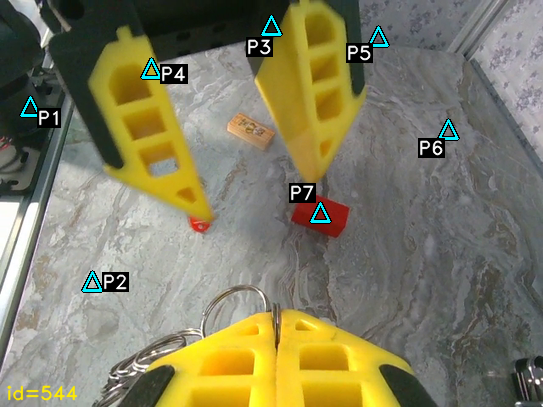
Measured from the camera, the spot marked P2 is thirty-two centimetres away.
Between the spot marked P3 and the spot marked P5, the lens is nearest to the spot marked P3.
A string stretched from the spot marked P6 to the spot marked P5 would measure twenty-seven centimetres.
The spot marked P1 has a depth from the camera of thirty-six centimetres.
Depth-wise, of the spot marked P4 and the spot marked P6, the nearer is the spot marked P4.
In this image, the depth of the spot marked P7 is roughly thirty-eight centimetres.
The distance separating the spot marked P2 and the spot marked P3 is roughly thirty centimetres.
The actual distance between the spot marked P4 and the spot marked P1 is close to thirty-six centimetres.
